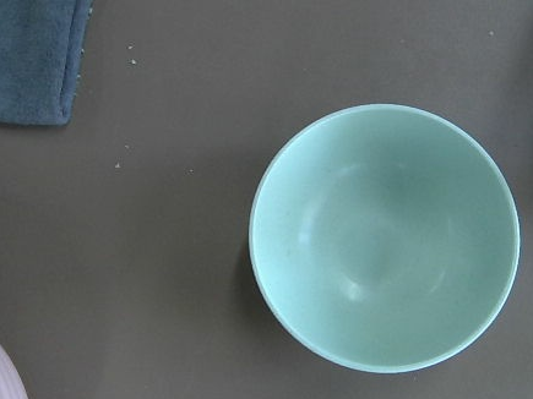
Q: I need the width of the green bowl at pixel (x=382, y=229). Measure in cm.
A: 13.3
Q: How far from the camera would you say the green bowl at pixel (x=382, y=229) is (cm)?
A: 33.1
